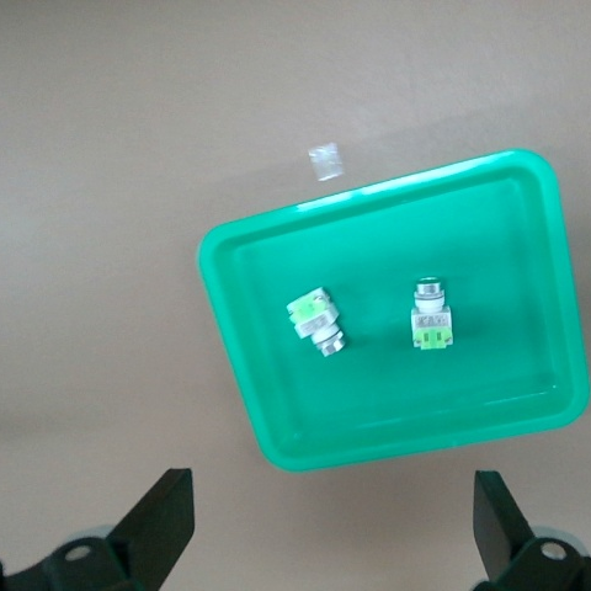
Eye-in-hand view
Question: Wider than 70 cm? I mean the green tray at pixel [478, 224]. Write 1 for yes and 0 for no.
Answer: 0

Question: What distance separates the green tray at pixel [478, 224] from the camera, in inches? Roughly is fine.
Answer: 17

